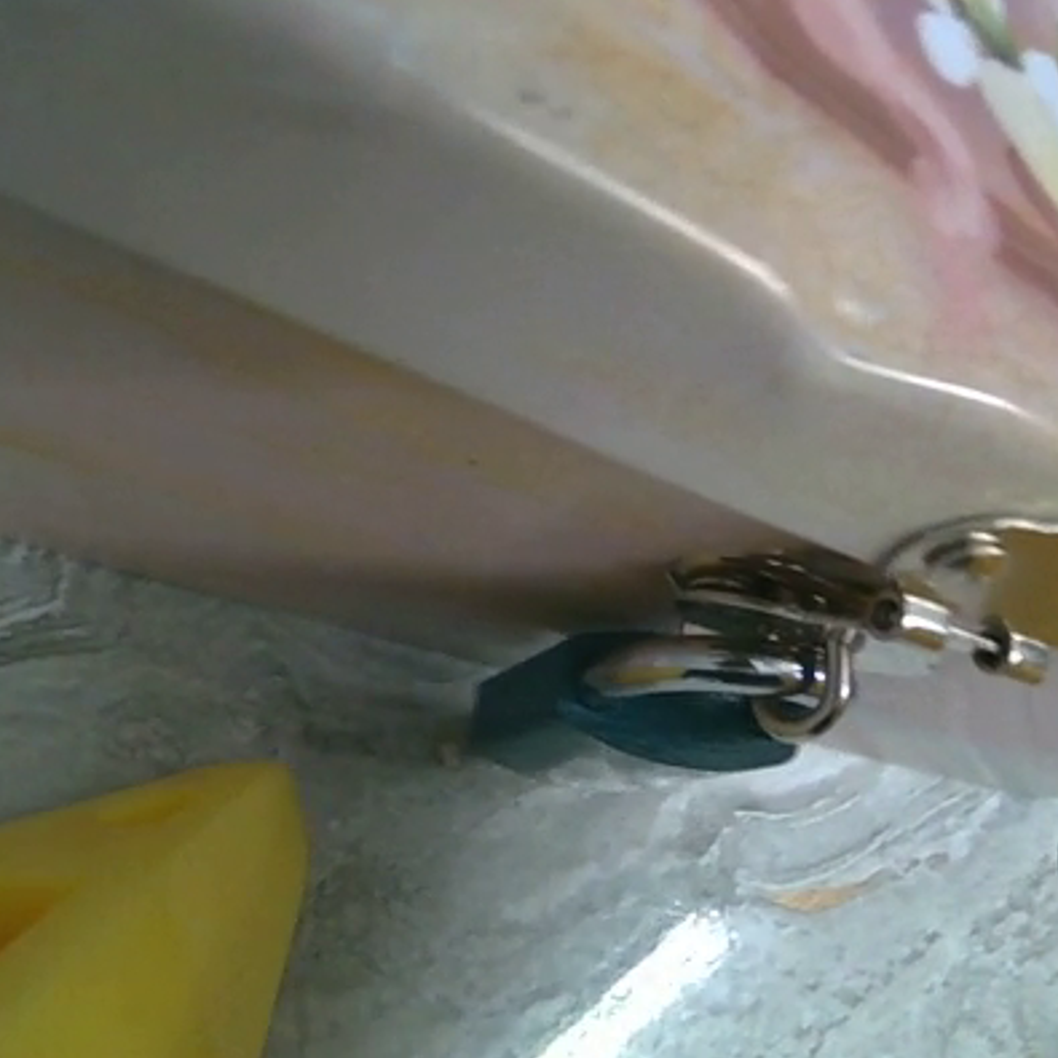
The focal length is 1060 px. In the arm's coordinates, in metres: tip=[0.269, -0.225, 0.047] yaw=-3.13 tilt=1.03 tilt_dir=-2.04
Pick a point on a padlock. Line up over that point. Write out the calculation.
Padlock: pixel (641, 708)
Spot straight below the gripper: (493, 838)
Error right in the image ≈ -0.007 m (measured parallel to the ground, though from here the point appears right of the landing spot)
Error up in the image ≈ 0.009 m
Image right, in the arm's axes = (cos(yaw), sin(yaw)) = (cos(-3.13), sin(-3.13)) = (-1.000, -0.012)
Image up, in the arm's axes = (-sin(yaw), cos(yaw)) = (0.012, -1.000)
Move = error right × image right + error up × image up = -0.007 × (-1.000, -0.012) + 0.009 × (0.012, -1.000) = (0.007, -0.009) m
Target = tip + move = (0.269, -0.225) + (0.007, -0.009) = (0.276, -0.234) m
Distance to move = √(0.007² + (-0.009)²) = 0.011 m
Lined up already (within 0.02 m)? 0.011 < 0.02, so yes
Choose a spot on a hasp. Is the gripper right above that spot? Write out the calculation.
Hasp: pixel (1037, 585)
Spot straight below the gripper: (493, 838)
Error right in the image ≈ -0.004 m
Error up in the image ≈ 0.012 m
Image right, in the arm's axes = (cos(yaw), sin(yaw)) = (cos(-3.13), sin(-3.13)) = (-1.000, -0.012)
Image up, in the arm's axes = (-sin(yaw), cos(yaw)) = (0.012, -1.000)
Move = error right × image right + error up × image up = -0.004 × (-1.000, -0.012) + 0.012 × (0.012, -1.000) = (0.004, -0.012) m
Target = tip + move = (0.269, -0.225) + (0.004, -0.012) = (0.273, -0.237) m
Distance to move = √(0.004² + (-0.012)²) = 0.013 m
Lined up (within 0.02 m)? 0.013 < 0.02, so yes
